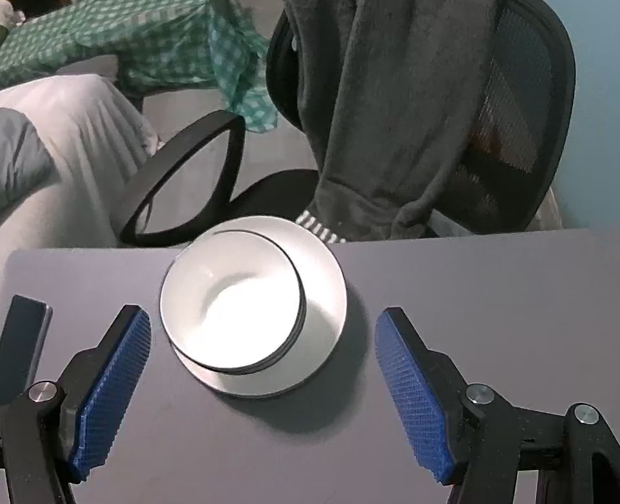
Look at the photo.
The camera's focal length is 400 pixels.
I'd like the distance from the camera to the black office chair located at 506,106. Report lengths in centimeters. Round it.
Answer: 38
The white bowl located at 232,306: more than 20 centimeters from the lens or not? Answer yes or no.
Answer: Yes
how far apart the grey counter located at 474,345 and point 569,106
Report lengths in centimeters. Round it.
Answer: 25
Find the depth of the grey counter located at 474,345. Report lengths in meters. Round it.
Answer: 0.35
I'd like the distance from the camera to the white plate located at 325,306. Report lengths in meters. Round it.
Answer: 0.33
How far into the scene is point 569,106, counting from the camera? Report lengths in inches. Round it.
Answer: 12
